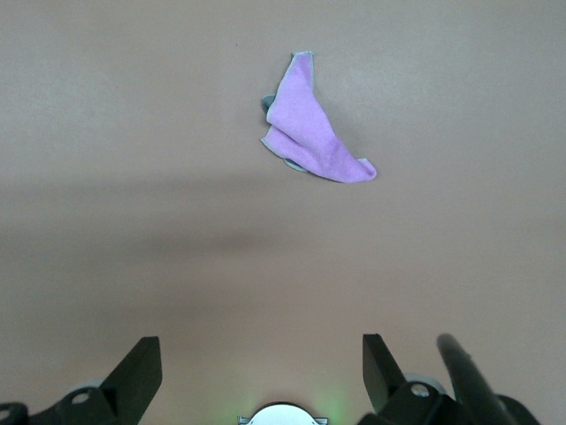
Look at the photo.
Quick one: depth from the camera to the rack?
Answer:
This image doesn't seem to have a rack in it.
